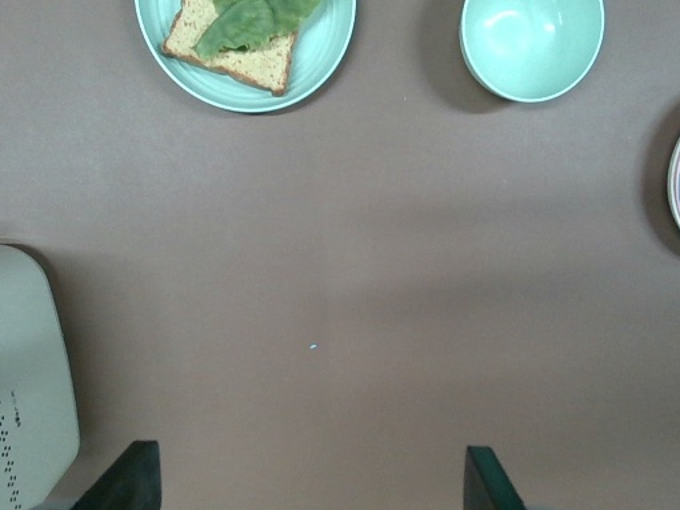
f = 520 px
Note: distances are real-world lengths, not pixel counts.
**Question:** I'm wondering how far pixel (430, 410) is from pixel (394, 297). Use a full sentence.
**Answer:** The vector from pixel (394, 297) to pixel (430, 410) has a length of 14.1 cm.

**Question:** please estimate depth for pixel (430, 410)
Use a full sentence.
**Answer:** In this image, the depth of pixel (430, 410) is roughly 57.8 cm.

**Question:** Find the depth of pixel (394, 297). Tell me briefly.
**Answer:** Pixel (394, 297) sits 55.4 cm from the camera.

**Question:** how far past pixel (16, 148) is pixel (454, 425), depth-wise
Use a full sentence.
**Answer:** Measured from the camera, pixel (454, 425) sits behind pixel (16, 148) by 8.4 cm.

**Question:** Judging from the image, how far is pixel (656, 147) from pixel (591, 212)? Tell me briefly.
**Answer:** The estimated distance from pixel (591, 212) to pixel (656, 147) is 9.7 cm.

**Question:** Compute the norm of the vector from pixel (16, 148) to pixel (579, 31). Tell me briefly.
**Answer:** The 3D distance between pixel (16, 148) and pixel (579, 31) comes to 54.7 cm.

